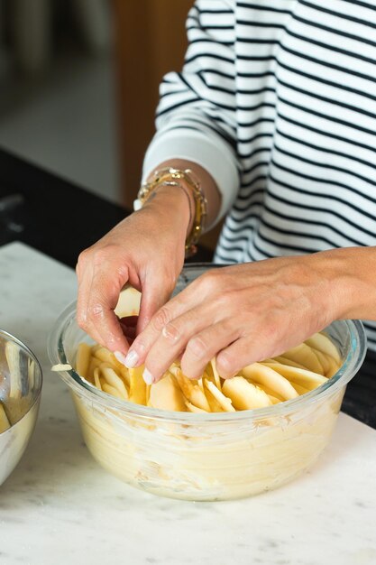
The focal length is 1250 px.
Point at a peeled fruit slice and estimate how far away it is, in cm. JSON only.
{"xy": [298, 375], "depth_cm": 98.1}
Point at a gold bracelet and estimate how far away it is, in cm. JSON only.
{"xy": [197, 194], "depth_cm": 119.5}
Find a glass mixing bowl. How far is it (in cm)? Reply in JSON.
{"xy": [211, 435], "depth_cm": 90.8}
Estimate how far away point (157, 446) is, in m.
0.924
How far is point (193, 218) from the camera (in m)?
1.189
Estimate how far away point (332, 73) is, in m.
1.212
